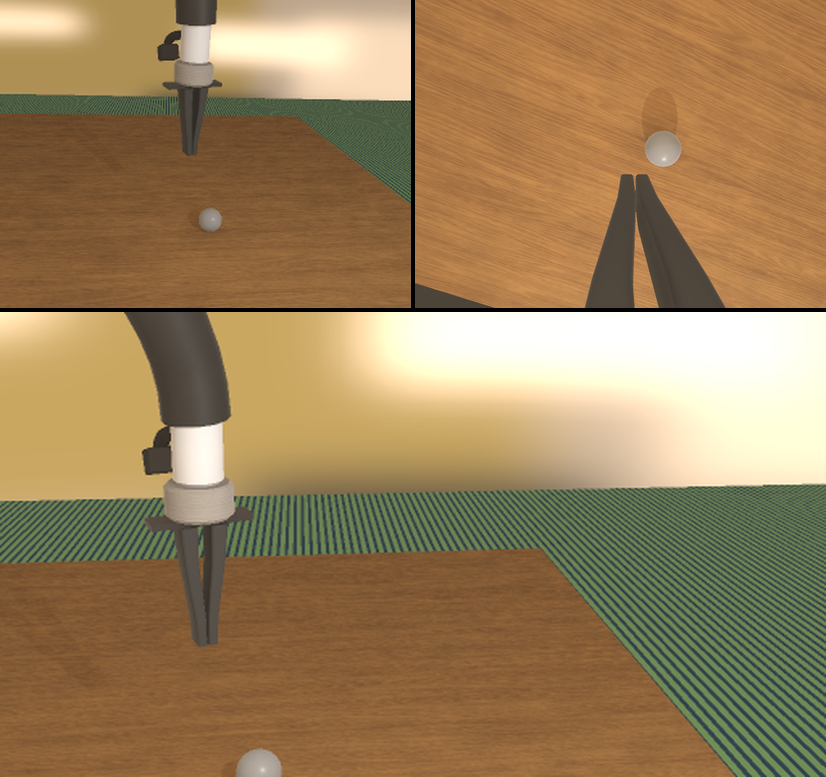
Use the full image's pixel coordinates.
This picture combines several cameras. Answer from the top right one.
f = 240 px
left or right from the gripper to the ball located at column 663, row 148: Right
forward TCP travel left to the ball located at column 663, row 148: 118 mm
